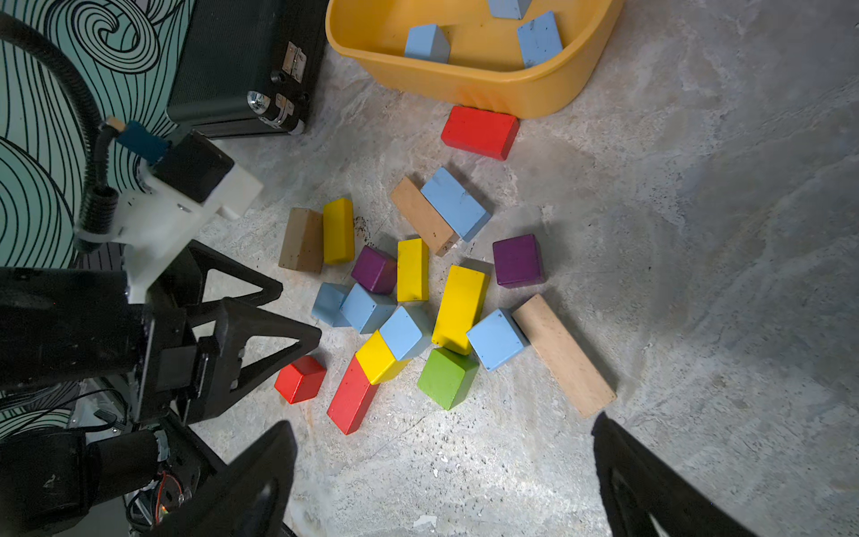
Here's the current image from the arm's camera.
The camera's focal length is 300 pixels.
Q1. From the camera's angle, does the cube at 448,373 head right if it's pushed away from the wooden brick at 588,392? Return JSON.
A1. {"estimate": "no"}

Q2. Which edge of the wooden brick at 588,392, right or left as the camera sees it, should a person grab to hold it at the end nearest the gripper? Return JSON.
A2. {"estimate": "left"}

